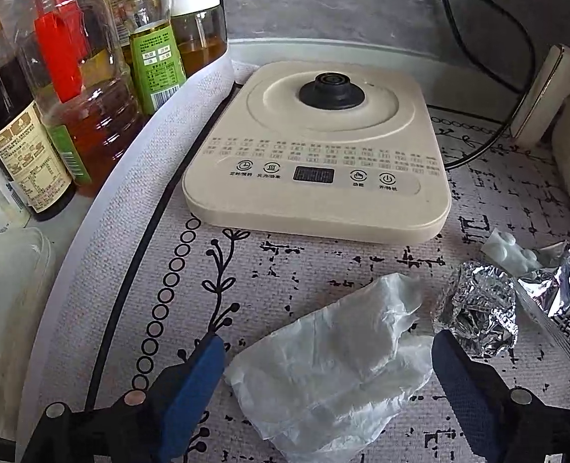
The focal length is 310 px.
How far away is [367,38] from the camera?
28.2cm

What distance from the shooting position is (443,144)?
25.0 cm

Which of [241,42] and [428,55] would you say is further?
[241,42]

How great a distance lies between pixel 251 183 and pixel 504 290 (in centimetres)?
15.0

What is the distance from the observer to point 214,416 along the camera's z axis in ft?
0.424

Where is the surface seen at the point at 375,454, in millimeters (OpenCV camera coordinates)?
(38, 103, 111)

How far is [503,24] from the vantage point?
0.703 feet

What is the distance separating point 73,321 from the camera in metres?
0.147

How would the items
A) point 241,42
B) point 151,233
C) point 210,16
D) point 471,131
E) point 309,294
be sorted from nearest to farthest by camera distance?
point 309,294, point 151,233, point 210,16, point 471,131, point 241,42

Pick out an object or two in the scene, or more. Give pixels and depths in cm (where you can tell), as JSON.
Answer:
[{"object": "foil ball", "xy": [478, 314], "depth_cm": 11.2}, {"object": "silver snack wrapper", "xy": [564, 304], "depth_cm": 12.0}, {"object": "crumpled white tissue", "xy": [337, 369], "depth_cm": 13.1}, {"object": "white tray", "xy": [14, 300]}, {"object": "cream induction cooker", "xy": [322, 152], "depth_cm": 20.0}]

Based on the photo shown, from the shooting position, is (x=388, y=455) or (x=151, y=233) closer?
(x=388, y=455)

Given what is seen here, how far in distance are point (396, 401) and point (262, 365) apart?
0.063 m

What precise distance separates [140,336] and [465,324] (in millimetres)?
170

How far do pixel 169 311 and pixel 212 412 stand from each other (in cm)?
6.3

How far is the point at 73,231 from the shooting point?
214 millimetres

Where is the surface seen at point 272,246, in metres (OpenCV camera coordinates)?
(-0.008, 0.009, 0.190)

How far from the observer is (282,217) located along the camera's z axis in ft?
0.556

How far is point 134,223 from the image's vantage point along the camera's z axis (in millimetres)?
201
